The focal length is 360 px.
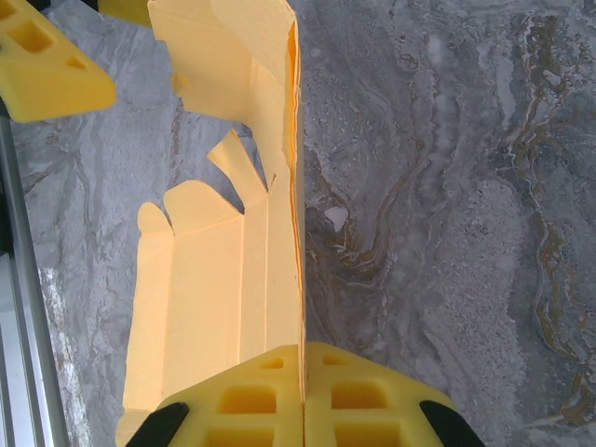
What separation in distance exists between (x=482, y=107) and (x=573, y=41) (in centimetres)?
8.9

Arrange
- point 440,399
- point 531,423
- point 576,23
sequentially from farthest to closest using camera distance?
point 576,23 → point 531,423 → point 440,399

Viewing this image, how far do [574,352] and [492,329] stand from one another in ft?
0.155

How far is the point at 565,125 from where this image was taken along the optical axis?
10.76 inches

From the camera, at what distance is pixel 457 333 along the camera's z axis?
9.79 inches

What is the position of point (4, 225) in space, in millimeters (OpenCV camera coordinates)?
(-331, 2, 403)

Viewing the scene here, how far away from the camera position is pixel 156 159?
379 mm

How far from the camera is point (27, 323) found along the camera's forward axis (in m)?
0.349

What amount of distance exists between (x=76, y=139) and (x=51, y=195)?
0.072 metres

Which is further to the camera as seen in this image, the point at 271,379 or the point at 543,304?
the point at 543,304

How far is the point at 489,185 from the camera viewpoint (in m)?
0.275

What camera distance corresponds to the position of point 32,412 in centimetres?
31.6

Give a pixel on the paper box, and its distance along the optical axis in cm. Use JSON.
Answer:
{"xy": [214, 270], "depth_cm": 25.2}

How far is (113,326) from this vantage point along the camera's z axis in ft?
1.075

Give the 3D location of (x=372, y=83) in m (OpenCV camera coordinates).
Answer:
(0.068, -0.130, 0.334)

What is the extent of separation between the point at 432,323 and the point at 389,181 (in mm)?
116

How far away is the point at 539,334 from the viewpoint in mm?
235

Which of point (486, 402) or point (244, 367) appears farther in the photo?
point (486, 402)
